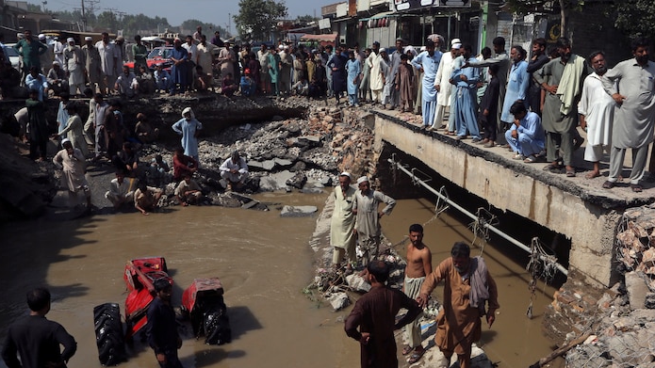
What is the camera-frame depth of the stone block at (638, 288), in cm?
577.7
